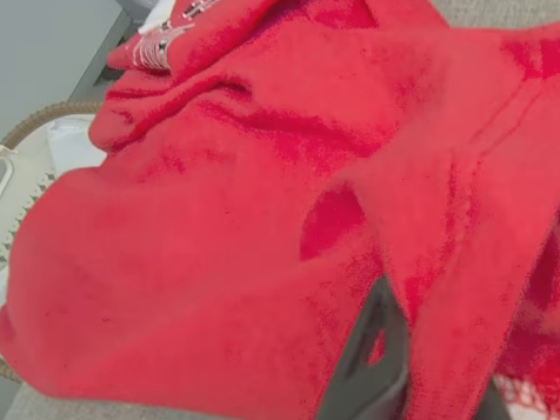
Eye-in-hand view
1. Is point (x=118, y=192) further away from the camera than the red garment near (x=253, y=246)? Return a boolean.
true
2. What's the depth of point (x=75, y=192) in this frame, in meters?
The camera is 0.221 meters from point (x=75, y=192).
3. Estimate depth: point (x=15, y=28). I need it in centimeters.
57.9 centimeters or so.
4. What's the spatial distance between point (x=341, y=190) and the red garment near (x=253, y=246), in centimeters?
Around 3.6 centimeters, point to point.
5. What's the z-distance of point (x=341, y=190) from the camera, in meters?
0.143 meters or so.
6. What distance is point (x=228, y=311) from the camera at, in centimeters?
It's about 14.9 centimeters away.
